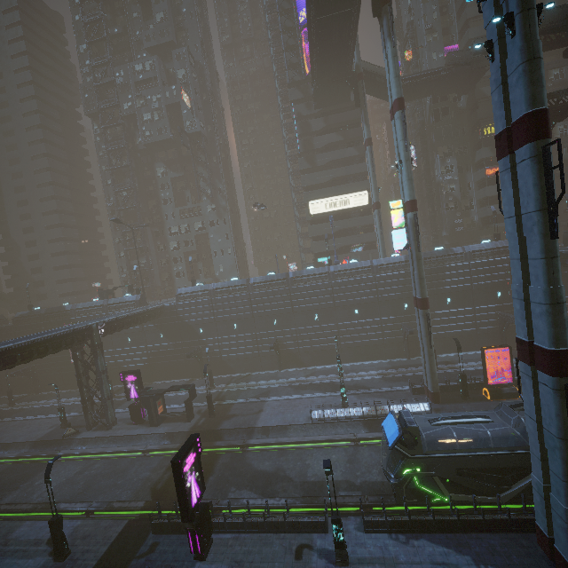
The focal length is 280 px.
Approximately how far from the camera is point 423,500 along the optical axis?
16.7 m

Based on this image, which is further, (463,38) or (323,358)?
(463,38)

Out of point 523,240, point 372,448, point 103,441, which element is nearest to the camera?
point 523,240

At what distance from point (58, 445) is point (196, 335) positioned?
1954cm

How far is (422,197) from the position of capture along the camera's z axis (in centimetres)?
5319

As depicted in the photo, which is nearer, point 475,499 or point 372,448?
point 475,499

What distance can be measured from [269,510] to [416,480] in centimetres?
894

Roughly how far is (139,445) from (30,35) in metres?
85.9

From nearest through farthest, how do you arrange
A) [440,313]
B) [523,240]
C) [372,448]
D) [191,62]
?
[523,240]
[372,448]
[440,313]
[191,62]

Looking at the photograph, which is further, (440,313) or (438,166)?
(438,166)

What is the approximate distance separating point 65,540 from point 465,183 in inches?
2455

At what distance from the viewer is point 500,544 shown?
546 inches

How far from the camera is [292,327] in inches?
1641

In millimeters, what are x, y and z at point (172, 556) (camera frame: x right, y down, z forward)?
(-6201, 15145, 15812)

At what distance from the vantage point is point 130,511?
67.4ft

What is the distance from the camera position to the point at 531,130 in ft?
34.5

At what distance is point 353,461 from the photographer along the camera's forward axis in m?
22.6

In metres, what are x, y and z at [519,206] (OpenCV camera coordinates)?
(9.84, -3.24, 11.86)

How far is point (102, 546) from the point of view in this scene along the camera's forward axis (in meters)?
17.1

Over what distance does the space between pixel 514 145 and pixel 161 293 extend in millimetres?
60903

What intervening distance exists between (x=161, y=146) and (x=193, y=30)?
2225cm

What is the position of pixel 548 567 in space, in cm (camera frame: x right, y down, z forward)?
(1174, 1261, 1262)

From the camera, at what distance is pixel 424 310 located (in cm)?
2627
